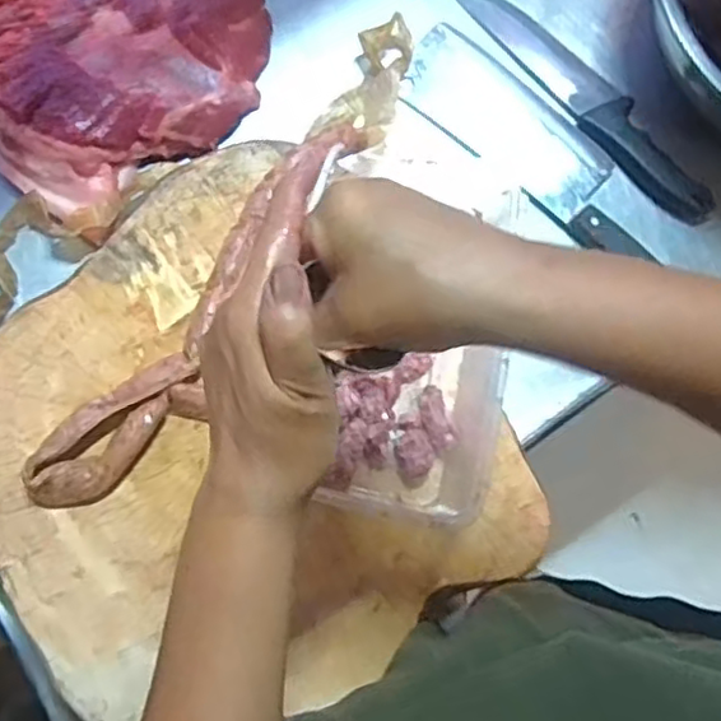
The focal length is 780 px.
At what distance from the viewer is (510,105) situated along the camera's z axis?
2.485ft

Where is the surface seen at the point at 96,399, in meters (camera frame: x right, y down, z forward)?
(-0.193, 0.028, 0.557)

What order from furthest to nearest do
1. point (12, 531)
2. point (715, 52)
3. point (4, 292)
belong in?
point (715, 52) → point (4, 292) → point (12, 531)

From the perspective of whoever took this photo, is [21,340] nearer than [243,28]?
Yes

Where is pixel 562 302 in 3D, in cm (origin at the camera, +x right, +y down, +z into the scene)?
(7.3, -2.2, 29.6)

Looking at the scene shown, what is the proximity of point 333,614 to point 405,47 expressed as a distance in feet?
1.684

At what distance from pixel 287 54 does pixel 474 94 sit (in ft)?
0.614

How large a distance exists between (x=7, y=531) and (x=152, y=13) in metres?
0.473

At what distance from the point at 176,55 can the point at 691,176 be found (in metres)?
0.486

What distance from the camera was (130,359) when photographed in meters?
0.582

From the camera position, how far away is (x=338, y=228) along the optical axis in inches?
12.75

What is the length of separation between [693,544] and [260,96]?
1.014 metres

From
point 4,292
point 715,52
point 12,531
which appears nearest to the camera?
point 12,531

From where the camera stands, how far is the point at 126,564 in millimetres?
551

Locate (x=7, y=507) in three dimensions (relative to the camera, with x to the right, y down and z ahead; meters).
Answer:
(-0.253, 0.104, 0.548)

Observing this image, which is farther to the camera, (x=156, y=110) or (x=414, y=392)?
(x=156, y=110)

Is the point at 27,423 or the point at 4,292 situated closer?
the point at 27,423

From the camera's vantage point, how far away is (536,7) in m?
0.776

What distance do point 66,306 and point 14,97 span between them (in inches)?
8.53

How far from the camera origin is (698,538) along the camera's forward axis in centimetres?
133.2

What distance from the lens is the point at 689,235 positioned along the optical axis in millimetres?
735

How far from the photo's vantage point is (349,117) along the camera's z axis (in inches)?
28.86

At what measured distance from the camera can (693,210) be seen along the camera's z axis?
73.6cm
